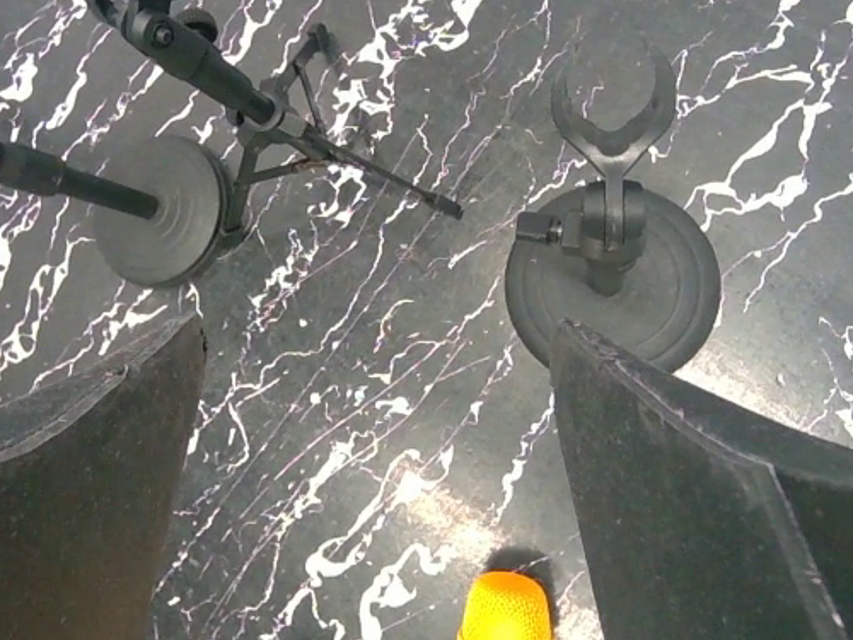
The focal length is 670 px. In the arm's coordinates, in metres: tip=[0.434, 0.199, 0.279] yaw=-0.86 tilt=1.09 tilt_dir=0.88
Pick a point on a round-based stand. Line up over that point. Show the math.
Round-based stand: pixel (611, 289)
Spot straight below the gripper: (515, 360)
Gap right in the picture ≈ 0.055 m
Gap up in the picture ≈ 0.037 m
Picture right, in the arm's axes = (cos(yaw), sin(yaw)) = (cos(-0.86), sin(-0.86)) = (0.652, -0.758)
Picture up, in the arm's axes = (-sin(yaw), cos(yaw)) = (0.758, 0.652)
Move = gap right * picture right + gap up * picture up = 0.055 * (0.652, -0.758) + 0.037 * (0.758, 0.652) = (0.064, -0.018) m
New position = tip + move = (0.434, 0.199) + (0.064, -0.018) = (0.498, 0.181) m
Distance to move = sqrt(0.064^2 + (-0.018)^2) = 0.066 m
Lined up already (within 0.02 m)? 0.066 >= 0.02, so no
